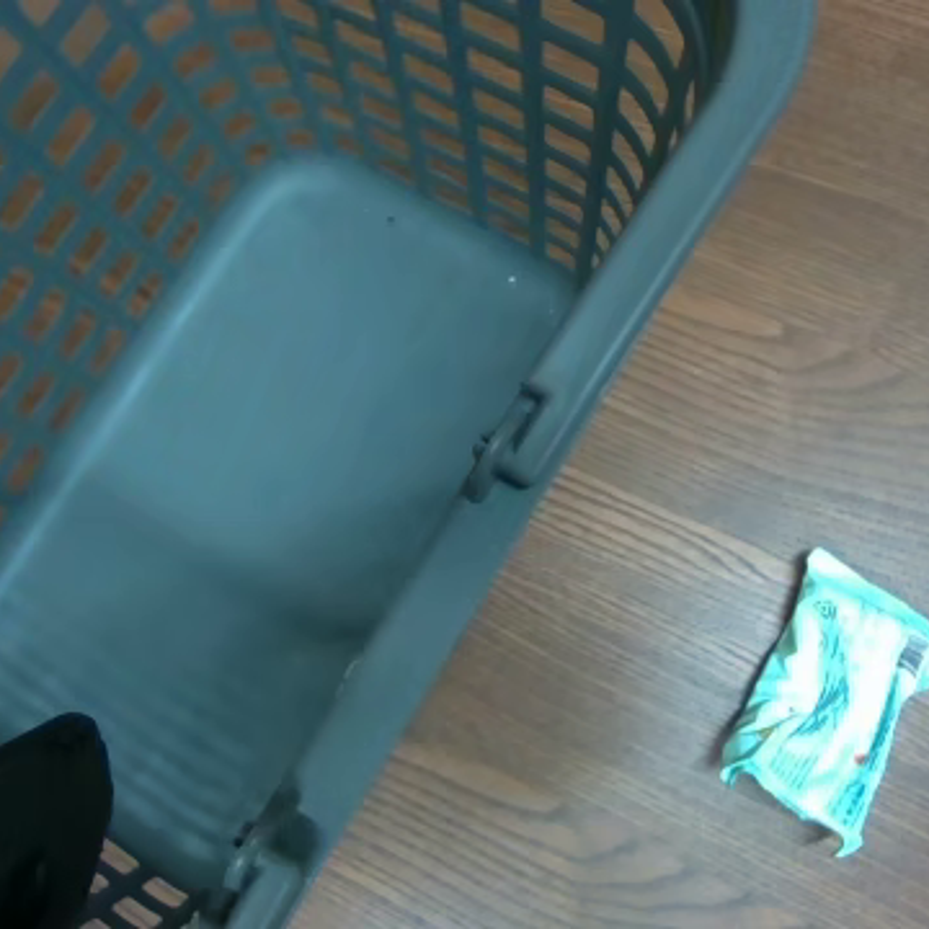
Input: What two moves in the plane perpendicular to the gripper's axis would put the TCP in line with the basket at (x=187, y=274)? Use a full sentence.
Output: The gripper should go 194 mm to the left and 36 mm down.
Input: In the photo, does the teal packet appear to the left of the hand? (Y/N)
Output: N
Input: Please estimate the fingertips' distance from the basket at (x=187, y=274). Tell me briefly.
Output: 442 mm.
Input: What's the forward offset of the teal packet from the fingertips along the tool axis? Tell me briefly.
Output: Approx. 254 mm.
